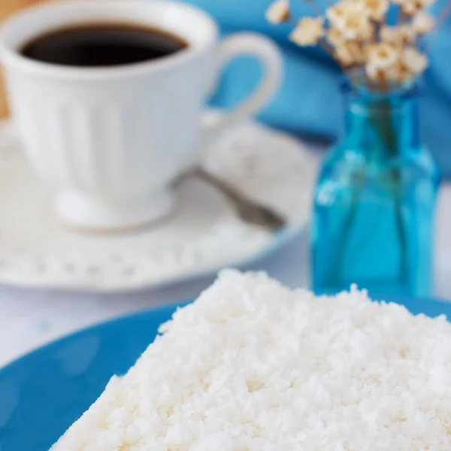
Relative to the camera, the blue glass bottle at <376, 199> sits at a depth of 22.8 inches.
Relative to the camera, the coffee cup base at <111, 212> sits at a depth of 25.3 inches.
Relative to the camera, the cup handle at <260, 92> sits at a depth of 26.2 inches.
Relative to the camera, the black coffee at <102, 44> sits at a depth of 25.4 inches.
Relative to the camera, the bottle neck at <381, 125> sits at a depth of 22.3 inches.
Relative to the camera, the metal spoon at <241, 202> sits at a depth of 25.7 inches.
